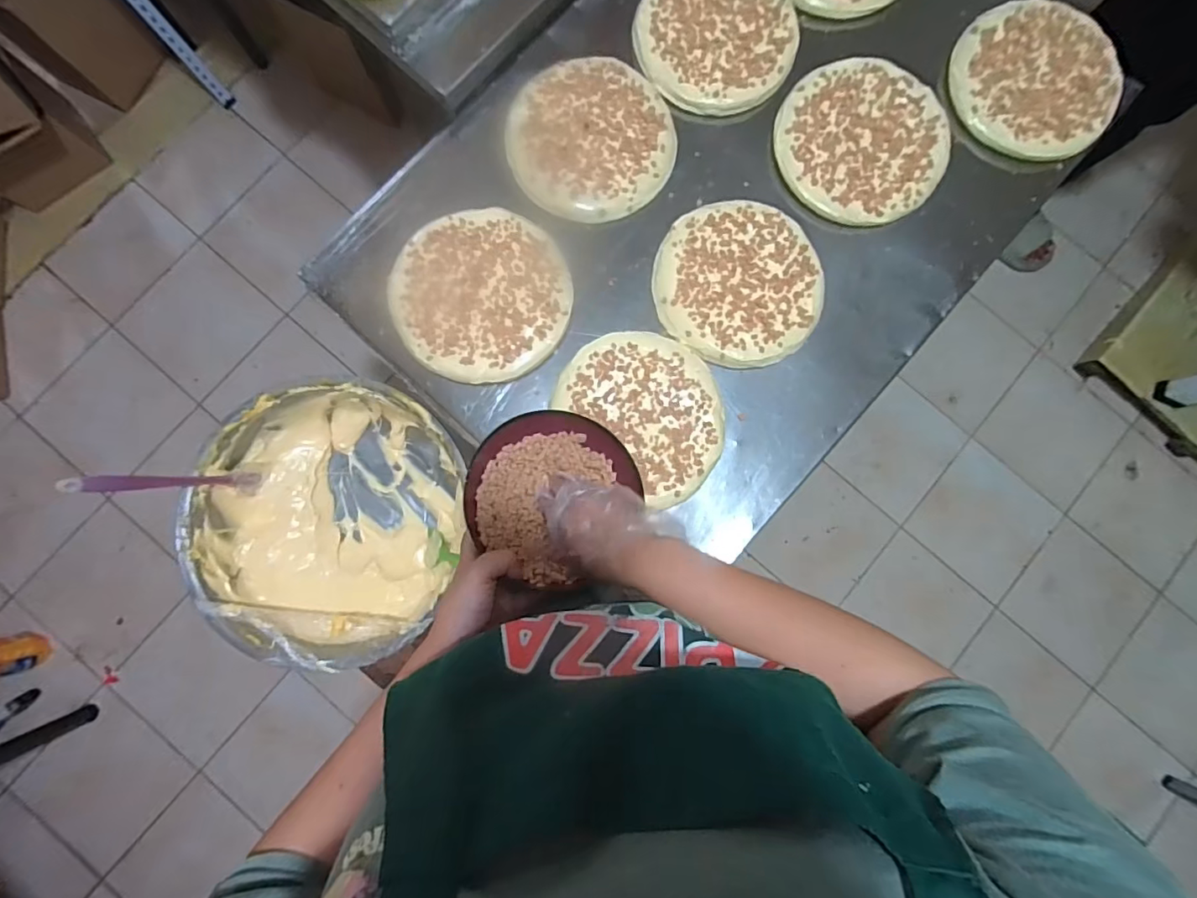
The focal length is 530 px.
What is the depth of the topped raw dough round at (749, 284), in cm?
61.1
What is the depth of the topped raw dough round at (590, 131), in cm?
61.9
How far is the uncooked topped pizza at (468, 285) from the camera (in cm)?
59.5
